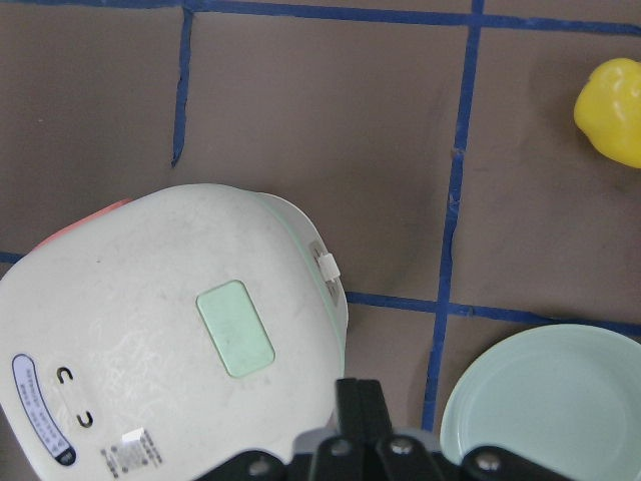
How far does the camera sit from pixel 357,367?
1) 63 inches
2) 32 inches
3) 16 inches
3

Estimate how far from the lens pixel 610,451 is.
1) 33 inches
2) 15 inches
2

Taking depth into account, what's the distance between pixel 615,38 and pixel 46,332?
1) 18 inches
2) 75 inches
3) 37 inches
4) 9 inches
1

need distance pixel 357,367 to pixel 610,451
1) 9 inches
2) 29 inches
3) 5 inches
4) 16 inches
1

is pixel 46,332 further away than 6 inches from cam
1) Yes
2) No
1

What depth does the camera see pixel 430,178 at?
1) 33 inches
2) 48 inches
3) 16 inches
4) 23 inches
3

